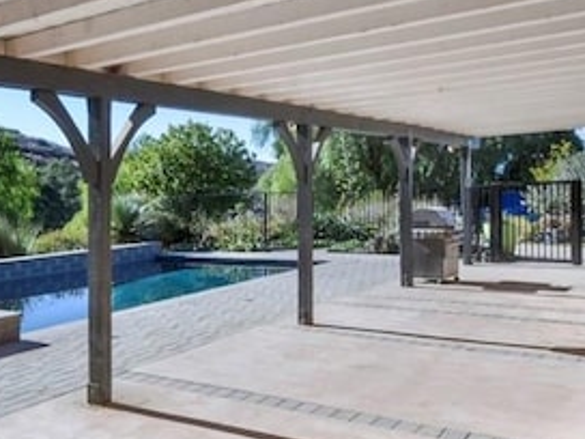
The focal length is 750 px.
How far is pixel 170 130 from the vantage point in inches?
756

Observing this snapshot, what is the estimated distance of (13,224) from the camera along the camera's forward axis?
13769 millimetres

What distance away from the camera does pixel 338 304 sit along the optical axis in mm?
9764

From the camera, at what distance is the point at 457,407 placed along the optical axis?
17.9ft

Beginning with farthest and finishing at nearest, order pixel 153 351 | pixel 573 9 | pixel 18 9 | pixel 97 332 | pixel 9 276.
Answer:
pixel 9 276, pixel 153 351, pixel 97 332, pixel 573 9, pixel 18 9

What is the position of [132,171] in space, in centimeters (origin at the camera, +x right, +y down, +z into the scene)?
(-407, -122, 1870)

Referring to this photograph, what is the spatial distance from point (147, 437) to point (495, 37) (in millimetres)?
3332

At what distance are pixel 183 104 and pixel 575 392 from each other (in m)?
3.55

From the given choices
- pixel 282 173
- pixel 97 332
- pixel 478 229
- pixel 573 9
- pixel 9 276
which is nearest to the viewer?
pixel 573 9

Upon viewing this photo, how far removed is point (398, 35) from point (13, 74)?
7.96 feet

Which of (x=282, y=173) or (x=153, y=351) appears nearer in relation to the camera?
(x=153, y=351)

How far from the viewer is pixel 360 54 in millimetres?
5502

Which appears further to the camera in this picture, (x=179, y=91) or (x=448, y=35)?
(x=179, y=91)

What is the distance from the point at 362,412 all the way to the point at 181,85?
2.86 meters

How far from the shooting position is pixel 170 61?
5339 mm

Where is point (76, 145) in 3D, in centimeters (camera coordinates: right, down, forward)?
(-151, -52, 508)

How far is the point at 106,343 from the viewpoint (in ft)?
17.2

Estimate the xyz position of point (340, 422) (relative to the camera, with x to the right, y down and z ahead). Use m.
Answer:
(0.27, 1.26, 5.01)

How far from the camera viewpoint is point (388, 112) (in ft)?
32.0

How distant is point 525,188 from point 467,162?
66.6 inches

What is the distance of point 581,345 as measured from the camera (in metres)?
7.61

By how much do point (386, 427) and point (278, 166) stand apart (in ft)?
52.4

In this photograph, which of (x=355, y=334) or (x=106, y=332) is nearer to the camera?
(x=106, y=332)
